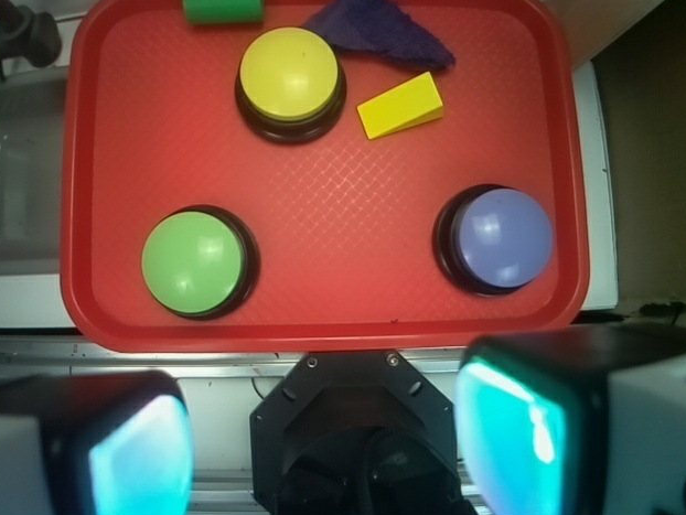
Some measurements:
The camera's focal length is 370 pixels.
**What's the range from the camera to pixel [70, 146], in cm? Return JSON.**
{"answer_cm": 26.1}

**What's the range from the camera to the blue button seen at [502, 236], in cm? Return JSON.**
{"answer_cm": 25.5}

**What's the range from the camera to the yellow button seen at [289, 73], in cm? Return JSON.**
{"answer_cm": 25.1}

**What's the range from the camera to the purple cloth seen at [377, 23], in cm? Return JSON.**
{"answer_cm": 28.8}

**What's the range from the camera to the green button seen at [194, 264], in cm? Return JSON.**
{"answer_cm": 23.9}

